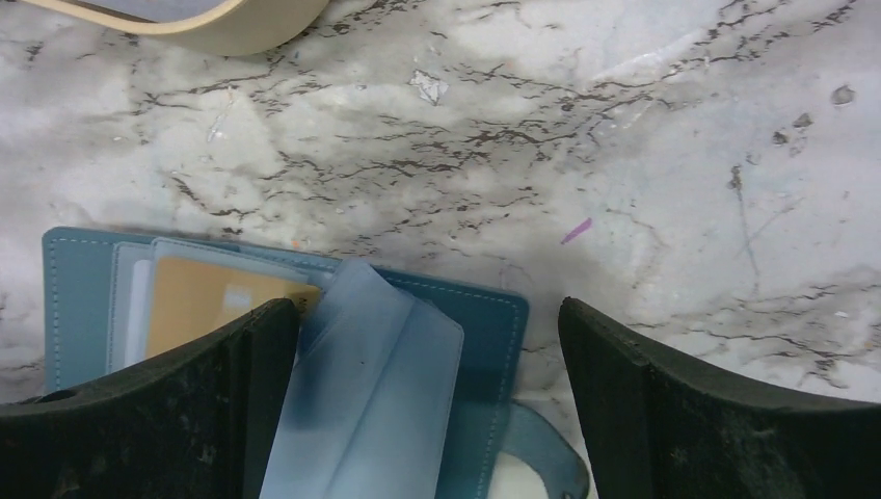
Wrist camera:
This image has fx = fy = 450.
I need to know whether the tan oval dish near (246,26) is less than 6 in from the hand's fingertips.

Yep

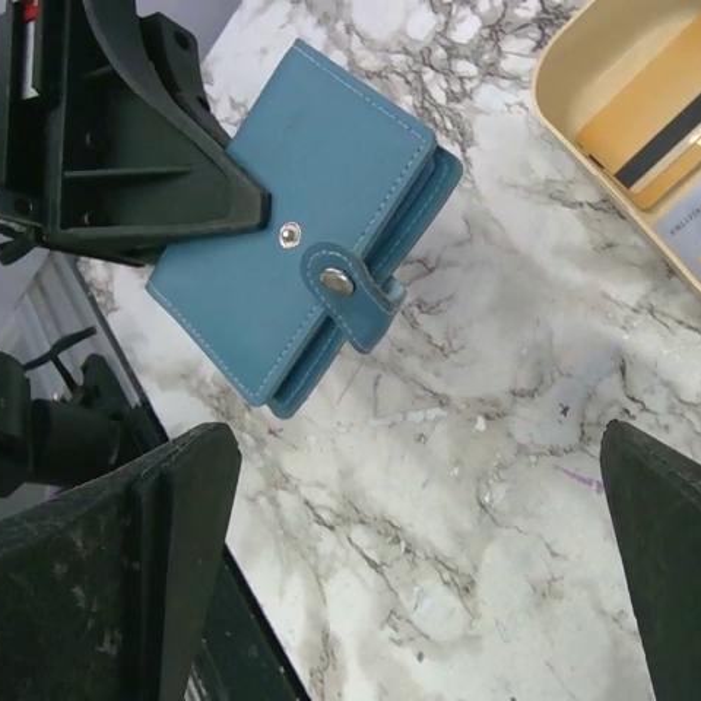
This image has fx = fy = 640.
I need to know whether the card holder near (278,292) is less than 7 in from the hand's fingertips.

Yep

